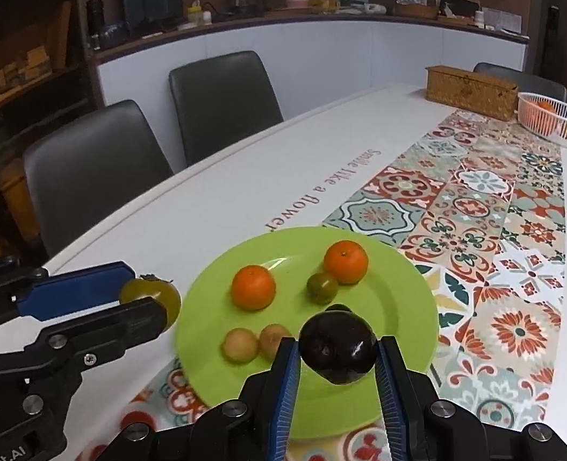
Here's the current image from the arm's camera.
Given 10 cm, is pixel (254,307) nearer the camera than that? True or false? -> False.
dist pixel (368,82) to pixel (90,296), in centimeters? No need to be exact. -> ~199 cm.
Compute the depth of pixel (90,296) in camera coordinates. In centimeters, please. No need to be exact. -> ~14 cm.
